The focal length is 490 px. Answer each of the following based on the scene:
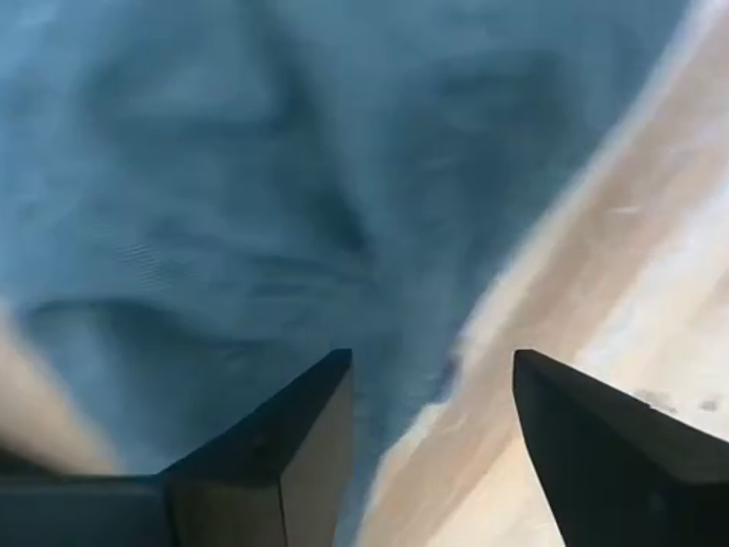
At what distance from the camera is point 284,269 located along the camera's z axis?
151 mm

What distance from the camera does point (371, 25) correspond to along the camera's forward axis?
0.123 meters

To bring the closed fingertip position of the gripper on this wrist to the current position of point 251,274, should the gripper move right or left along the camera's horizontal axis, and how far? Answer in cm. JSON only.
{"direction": "left", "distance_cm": 4.9}

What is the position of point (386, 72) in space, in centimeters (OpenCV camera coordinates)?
(0.6, -5.2, 12.7)

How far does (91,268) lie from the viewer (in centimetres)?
15.2

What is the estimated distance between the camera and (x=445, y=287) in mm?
151

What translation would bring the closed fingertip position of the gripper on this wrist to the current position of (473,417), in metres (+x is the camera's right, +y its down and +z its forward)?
(0.025, 0.031, 0.063)

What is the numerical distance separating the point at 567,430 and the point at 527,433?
0.061 feet

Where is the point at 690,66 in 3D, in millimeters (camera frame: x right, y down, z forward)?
(85, -54, 125)

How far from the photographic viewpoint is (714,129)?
129 millimetres

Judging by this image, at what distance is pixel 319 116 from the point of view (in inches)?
5.25

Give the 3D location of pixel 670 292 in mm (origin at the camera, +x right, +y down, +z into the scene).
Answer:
(93, 6, 146)

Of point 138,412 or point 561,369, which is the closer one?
point 561,369

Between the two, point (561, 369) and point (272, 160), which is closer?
point (561, 369)

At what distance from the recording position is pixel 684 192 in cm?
13.6

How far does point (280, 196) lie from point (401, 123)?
40 mm

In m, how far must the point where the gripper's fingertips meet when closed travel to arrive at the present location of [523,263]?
0.059

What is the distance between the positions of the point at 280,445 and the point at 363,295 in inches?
3.55

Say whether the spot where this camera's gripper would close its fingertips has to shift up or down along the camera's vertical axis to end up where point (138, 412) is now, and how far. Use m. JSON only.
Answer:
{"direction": "down", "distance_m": 0.026}

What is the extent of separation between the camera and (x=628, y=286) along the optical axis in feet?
0.483

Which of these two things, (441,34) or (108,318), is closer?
(441,34)

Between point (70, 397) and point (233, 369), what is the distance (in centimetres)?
6.0

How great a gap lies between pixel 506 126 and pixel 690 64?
5.0cm

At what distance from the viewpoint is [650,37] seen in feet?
0.397

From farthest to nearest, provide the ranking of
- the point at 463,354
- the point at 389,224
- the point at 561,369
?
the point at 463,354 → the point at 389,224 → the point at 561,369

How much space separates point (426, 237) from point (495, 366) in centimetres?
5.3

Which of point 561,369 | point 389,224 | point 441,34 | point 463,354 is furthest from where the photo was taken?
point 463,354
